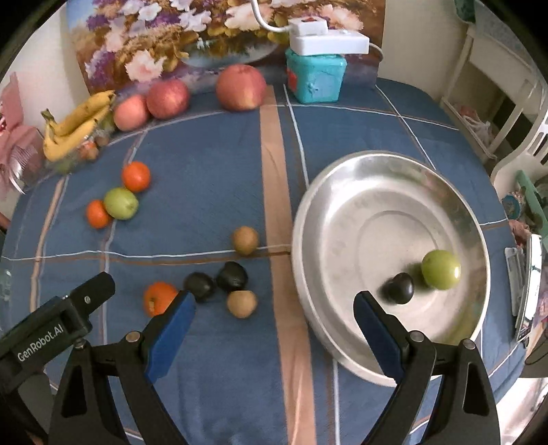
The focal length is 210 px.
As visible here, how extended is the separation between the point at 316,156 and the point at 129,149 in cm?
28.7

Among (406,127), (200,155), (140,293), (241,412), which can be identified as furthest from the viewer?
(406,127)

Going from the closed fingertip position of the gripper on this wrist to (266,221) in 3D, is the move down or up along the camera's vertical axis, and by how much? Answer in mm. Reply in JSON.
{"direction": "up", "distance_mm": 49}

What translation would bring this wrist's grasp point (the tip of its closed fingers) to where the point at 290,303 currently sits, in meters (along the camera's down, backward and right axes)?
(0.022, -0.044, 0.014)

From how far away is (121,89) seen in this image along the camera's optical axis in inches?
10.13

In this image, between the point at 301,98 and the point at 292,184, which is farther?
the point at 301,98

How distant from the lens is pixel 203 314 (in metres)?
0.17

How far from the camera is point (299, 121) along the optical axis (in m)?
0.26

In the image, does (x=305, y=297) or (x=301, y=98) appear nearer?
(x=305, y=297)

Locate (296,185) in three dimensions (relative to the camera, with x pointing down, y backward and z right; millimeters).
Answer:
(-52, -216, 25)

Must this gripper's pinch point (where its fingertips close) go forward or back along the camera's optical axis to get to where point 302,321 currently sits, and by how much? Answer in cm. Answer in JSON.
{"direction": "forward", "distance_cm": 3.7}

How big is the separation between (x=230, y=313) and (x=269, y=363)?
0.180 feet

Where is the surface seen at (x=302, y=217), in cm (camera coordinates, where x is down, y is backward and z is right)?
(-1.4, -16.9, 2.4)

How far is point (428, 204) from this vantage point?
0.665 feet

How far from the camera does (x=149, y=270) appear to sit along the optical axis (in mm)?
187

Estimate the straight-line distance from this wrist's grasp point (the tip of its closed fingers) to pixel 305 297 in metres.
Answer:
0.03

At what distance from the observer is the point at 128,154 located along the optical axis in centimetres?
25.5

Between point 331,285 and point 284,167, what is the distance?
0.13 m

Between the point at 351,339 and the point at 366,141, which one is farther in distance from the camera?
the point at 366,141

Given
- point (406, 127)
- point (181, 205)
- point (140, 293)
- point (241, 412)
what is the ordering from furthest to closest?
1. point (406, 127)
2. point (181, 205)
3. point (140, 293)
4. point (241, 412)

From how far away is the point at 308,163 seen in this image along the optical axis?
22.5 cm

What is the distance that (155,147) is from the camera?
0.25 metres

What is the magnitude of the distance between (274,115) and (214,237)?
193 millimetres

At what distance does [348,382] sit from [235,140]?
29.2cm

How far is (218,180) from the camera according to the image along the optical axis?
8.77 inches

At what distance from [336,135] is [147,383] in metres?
0.29

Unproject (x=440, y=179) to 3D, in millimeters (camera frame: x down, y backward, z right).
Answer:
(-67, -187, 200)
